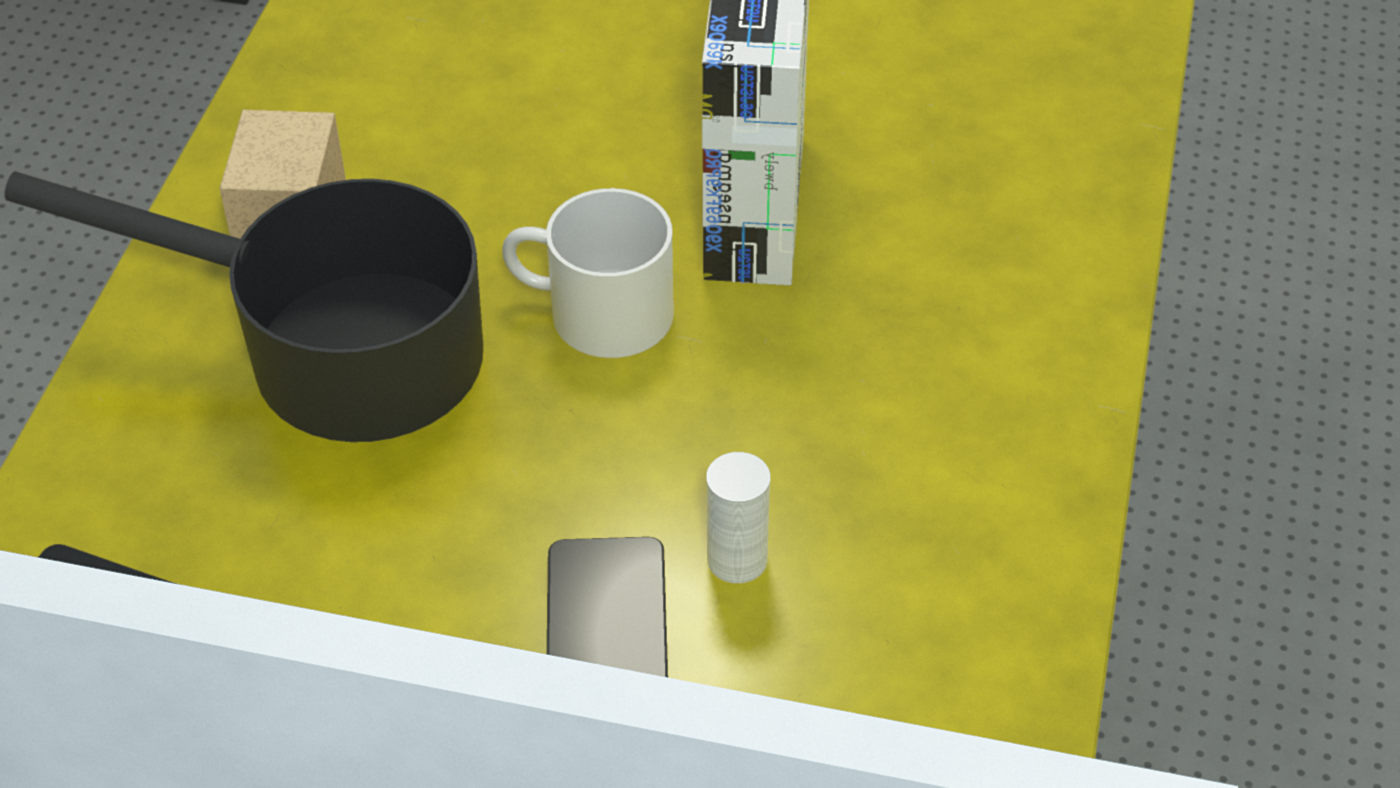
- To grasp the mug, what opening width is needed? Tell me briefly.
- Somewhere near 0.10 metres.
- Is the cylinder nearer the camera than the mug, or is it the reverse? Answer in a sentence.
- The cylinder is closer to the camera.
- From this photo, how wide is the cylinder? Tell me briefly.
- 0.04 metres or so.
